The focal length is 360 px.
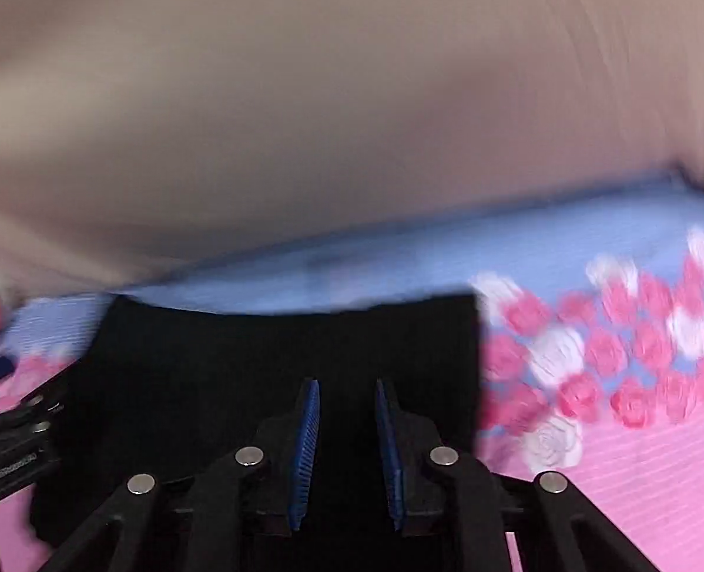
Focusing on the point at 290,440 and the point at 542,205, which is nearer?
the point at 290,440

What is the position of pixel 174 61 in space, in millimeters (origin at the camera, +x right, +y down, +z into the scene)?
(-77, -100, 123)

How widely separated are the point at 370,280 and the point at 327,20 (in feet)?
0.570

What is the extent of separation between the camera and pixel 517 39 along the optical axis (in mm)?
124

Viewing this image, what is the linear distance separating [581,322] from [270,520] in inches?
7.31

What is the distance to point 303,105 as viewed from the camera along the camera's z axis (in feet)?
0.507

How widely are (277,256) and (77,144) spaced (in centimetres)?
17.3

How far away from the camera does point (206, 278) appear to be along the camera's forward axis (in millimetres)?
284

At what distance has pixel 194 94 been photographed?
0.457ft

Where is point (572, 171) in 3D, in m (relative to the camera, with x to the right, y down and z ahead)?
(0.148, -0.077, 0.201)

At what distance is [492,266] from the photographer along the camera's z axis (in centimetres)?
21.8

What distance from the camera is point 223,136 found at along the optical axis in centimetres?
16.2

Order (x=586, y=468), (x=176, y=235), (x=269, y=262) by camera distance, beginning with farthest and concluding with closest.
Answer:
(x=269, y=262)
(x=176, y=235)
(x=586, y=468)

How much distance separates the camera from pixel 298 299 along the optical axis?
271mm

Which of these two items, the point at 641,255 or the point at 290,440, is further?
the point at 641,255

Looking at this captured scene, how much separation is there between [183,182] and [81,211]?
0.231ft

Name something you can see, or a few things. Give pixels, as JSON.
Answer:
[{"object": "black pants", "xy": [283, 359]}]

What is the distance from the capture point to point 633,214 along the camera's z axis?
8.05 inches
